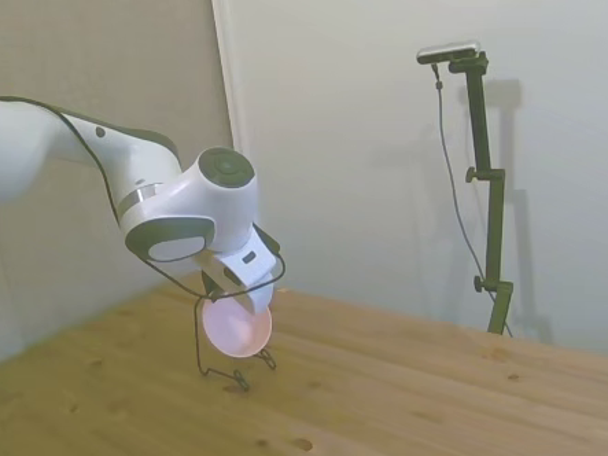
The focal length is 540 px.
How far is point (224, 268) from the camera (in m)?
0.742
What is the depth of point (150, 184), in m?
0.657
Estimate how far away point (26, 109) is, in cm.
55.2
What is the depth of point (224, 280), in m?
0.810
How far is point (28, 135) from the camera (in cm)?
51.5
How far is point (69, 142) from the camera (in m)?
0.623
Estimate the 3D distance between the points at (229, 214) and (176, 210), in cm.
6.6
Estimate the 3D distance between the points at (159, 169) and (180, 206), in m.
0.066
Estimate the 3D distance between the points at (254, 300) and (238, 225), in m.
0.134
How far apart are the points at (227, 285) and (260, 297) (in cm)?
6.4
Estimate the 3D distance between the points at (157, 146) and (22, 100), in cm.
17.3
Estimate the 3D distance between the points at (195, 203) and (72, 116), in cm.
17.3
